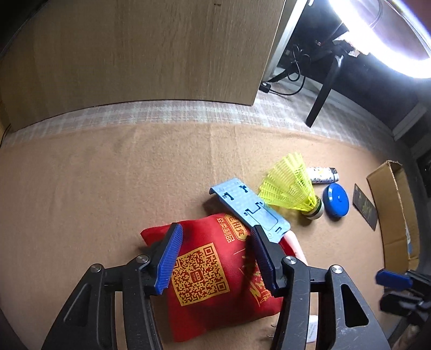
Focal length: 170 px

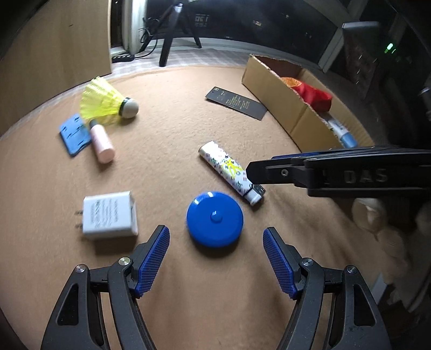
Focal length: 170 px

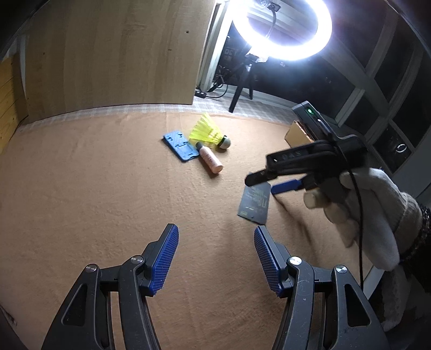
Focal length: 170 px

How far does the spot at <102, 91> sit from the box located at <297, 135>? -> 53.2 cm.
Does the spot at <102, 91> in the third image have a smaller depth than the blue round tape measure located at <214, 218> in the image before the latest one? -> No.
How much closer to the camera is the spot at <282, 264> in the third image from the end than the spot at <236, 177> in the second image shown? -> 9.8 cm.
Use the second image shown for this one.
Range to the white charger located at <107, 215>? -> 11.3 cm.
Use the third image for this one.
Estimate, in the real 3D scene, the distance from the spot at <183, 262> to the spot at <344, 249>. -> 33.8 cm.
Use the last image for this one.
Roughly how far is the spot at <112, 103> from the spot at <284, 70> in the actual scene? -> 65.3 cm.
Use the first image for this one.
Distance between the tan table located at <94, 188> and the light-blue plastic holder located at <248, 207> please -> 16.8 cm.
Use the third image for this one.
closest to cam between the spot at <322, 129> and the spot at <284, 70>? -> The spot at <322, 129>.
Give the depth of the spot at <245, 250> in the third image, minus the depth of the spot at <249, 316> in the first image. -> 13.6 cm.
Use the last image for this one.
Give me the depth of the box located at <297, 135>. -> 39.5 cm.
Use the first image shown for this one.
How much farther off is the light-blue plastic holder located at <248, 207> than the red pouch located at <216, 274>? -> 4.5 cm.
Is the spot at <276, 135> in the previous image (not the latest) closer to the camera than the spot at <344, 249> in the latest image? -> Yes.
